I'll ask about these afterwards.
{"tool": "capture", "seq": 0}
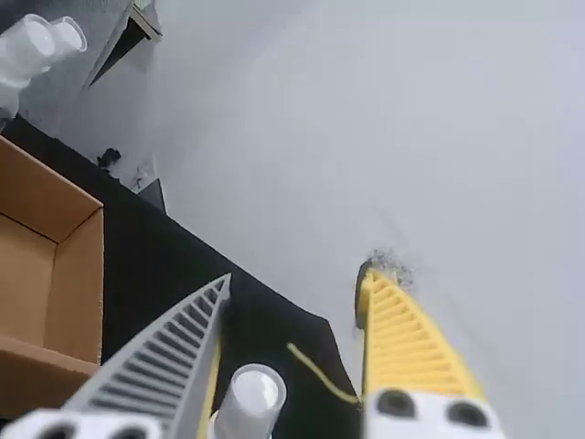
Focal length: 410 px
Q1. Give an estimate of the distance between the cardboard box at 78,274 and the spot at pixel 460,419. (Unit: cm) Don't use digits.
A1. twenty-nine centimetres

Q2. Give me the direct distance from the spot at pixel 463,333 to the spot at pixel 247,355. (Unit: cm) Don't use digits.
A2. forty-four centimetres

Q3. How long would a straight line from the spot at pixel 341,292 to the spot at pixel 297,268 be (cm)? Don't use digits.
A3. twelve centimetres

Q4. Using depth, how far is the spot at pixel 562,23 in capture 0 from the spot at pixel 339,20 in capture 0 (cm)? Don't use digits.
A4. fifty-three centimetres

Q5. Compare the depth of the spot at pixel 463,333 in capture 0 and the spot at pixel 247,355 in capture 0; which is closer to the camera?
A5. the spot at pixel 247,355 in capture 0

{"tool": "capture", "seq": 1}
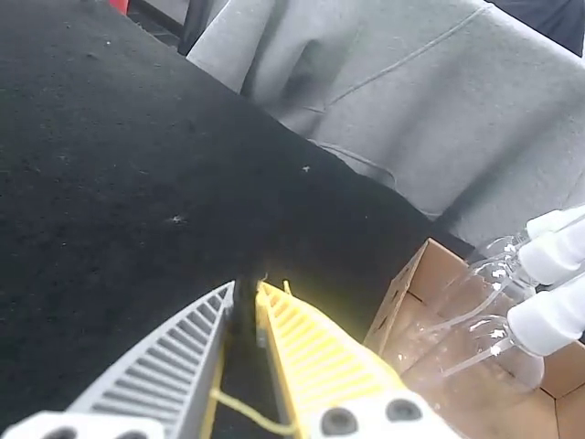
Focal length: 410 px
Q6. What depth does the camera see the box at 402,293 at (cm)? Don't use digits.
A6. twenty-six centimetres

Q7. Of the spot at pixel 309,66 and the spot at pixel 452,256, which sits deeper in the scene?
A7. the spot at pixel 309,66

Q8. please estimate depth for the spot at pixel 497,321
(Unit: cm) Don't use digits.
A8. twenty centimetres

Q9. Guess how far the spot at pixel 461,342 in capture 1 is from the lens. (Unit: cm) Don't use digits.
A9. twenty-one centimetres

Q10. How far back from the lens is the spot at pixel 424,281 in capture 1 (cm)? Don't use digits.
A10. thirty-three centimetres

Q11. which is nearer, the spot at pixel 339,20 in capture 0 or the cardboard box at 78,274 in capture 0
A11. the cardboard box at 78,274 in capture 0

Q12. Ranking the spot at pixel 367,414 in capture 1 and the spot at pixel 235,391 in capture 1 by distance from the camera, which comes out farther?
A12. the spot at pixel 235,391 in capture 1

